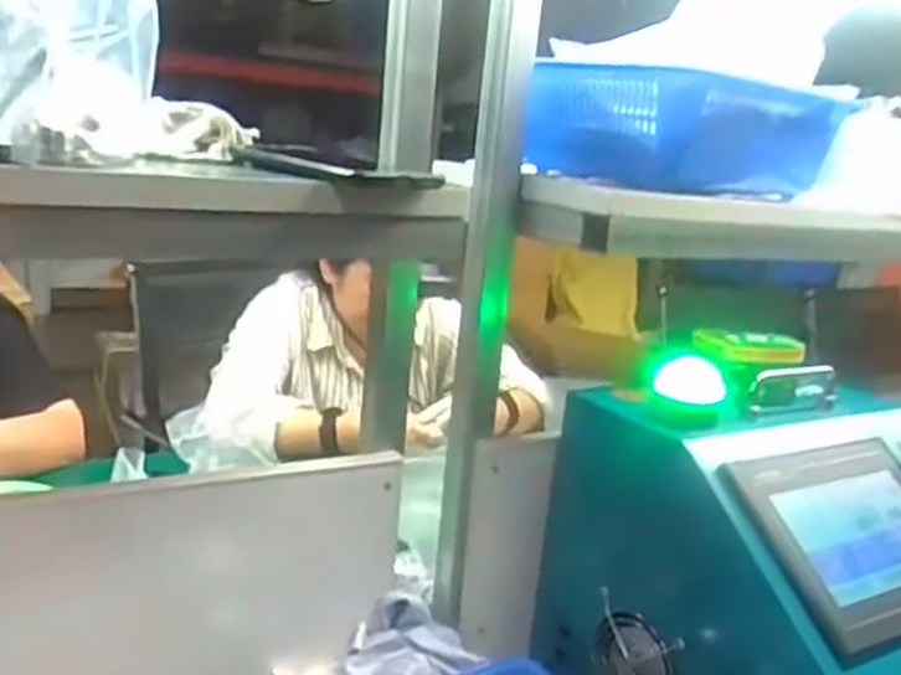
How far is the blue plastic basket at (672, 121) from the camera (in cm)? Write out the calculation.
Edges: (525, 116), (831, 145)
True size ≈ 28.1 cm
Size in pixels = √((831 - 525)² + (145 - 116)²) = 307 px
Focal length ≈ 920 px
Depth = focal length × true size / size in pixels = 920 × 28.1 / 307 = 84.2 cm
